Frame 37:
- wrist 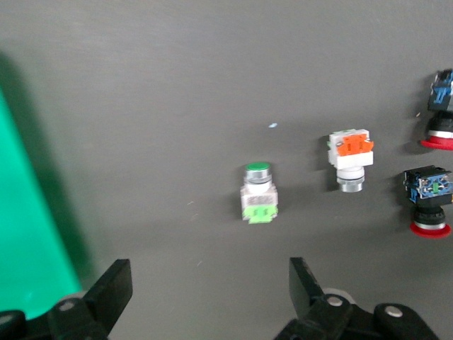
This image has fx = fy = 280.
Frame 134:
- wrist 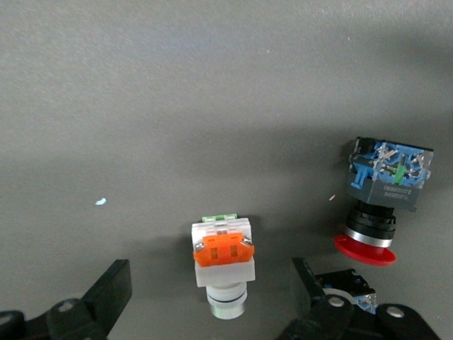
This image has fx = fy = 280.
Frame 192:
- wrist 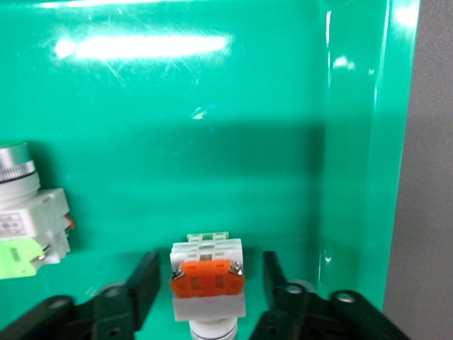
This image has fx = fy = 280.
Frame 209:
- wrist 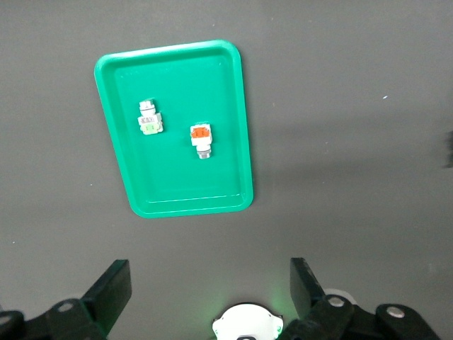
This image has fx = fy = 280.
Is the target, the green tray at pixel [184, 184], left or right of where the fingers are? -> left
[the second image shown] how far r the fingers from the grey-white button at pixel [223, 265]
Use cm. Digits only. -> 1
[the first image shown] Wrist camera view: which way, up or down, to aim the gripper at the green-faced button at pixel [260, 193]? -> up
